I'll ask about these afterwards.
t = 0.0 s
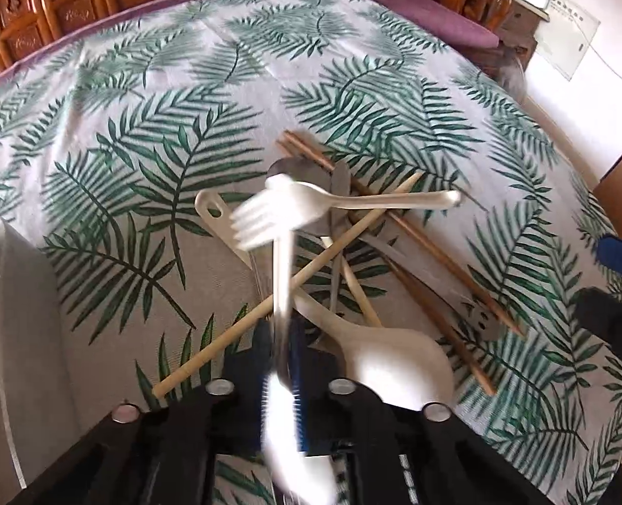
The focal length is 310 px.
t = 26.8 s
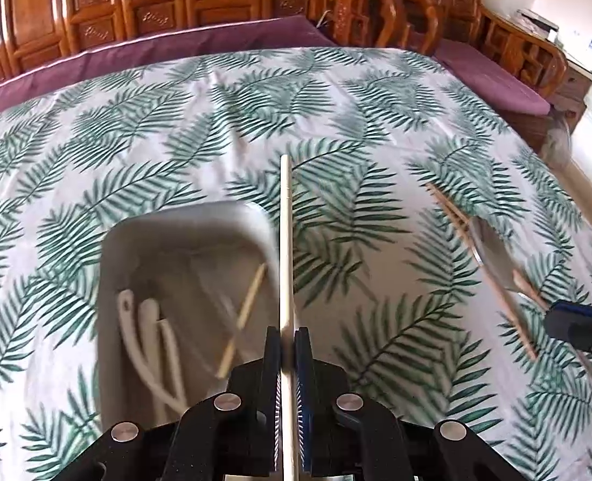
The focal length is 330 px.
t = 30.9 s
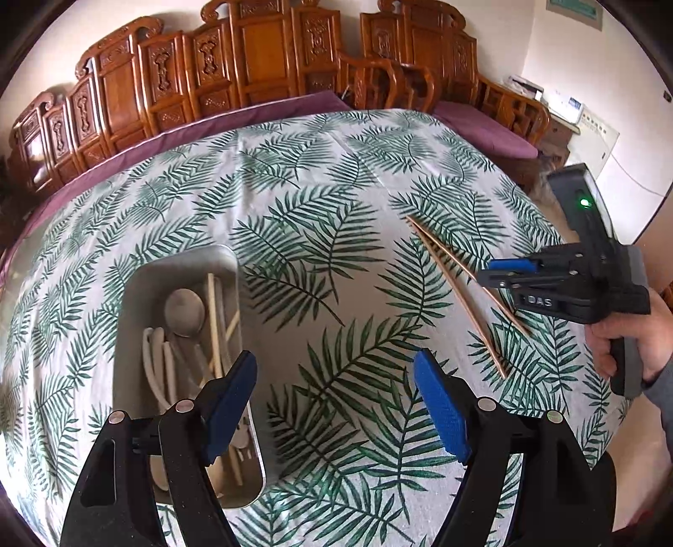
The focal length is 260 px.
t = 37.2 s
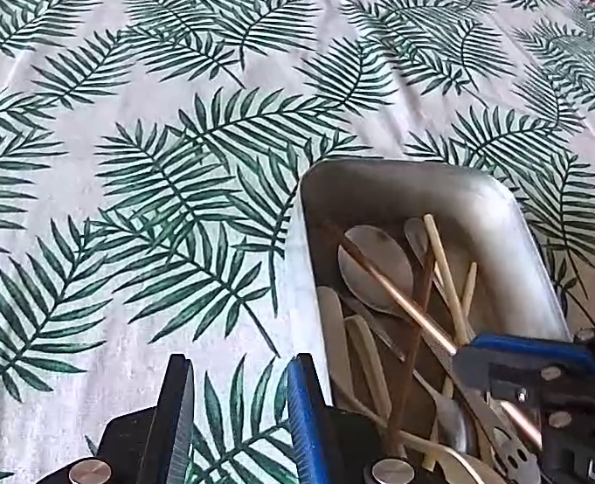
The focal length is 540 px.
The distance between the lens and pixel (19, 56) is 0.370 metres.
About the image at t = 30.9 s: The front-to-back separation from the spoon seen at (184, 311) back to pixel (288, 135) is 0.228 metres.
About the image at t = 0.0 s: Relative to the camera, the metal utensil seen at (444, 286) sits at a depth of 0.162 metres.
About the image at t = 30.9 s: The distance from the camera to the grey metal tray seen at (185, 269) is 0.220 metres.
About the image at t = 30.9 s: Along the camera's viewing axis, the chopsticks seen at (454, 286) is 0.254 metres out.
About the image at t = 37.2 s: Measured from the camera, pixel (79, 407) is 0.219 metres away.
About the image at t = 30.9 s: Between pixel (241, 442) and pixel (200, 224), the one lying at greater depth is pixel (200, 224).
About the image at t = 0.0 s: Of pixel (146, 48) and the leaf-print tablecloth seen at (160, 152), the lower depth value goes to the leaf-print tablecloth seen at (160, 152).
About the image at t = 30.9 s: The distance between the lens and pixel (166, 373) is 0.187 metres.
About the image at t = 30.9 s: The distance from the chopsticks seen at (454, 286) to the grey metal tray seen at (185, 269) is 0.274 metres.
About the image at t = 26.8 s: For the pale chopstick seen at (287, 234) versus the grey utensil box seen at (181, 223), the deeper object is the grey utensil box.
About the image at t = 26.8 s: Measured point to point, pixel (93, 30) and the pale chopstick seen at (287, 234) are 1.226 metres apart.
